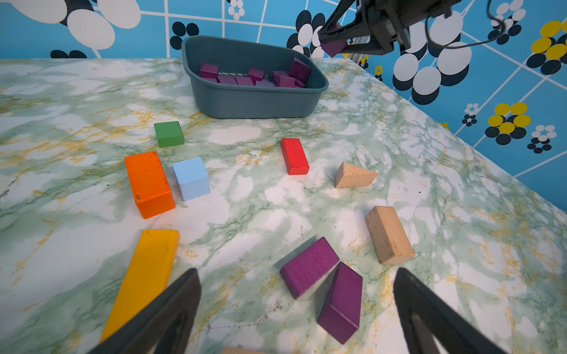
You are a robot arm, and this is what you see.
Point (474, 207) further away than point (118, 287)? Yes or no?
Yes.
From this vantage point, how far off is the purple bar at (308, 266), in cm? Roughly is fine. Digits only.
20
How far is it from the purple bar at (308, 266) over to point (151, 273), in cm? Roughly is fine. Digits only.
14
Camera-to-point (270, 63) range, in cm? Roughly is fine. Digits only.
44
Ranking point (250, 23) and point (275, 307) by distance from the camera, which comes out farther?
point (250, 23)
